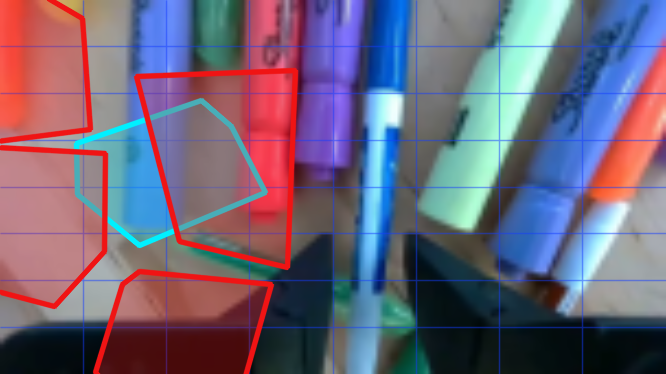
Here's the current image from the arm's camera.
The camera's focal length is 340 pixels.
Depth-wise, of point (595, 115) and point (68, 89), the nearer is point (595, 115).
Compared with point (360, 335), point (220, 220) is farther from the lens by 2 cm.
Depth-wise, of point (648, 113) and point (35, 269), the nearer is point (648, 113).
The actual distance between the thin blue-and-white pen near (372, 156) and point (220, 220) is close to 6 cm.
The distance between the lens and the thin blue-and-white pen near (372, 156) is 9 cm.
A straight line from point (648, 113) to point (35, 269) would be 21 cm long.
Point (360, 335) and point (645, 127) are 10 cm apart.
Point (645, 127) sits 9 cm from the camera.
